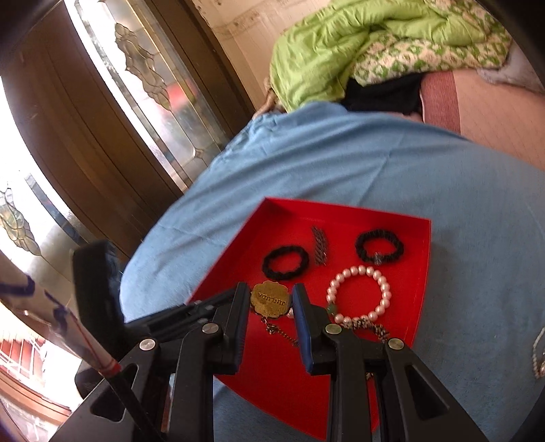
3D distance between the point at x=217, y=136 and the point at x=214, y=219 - 747 mm
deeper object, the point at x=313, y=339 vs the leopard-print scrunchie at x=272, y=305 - leopard-print scrunchie not visible
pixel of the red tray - x=405, y=231
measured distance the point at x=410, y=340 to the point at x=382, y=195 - 216 mm
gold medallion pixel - x=270, y=300
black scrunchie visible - yep
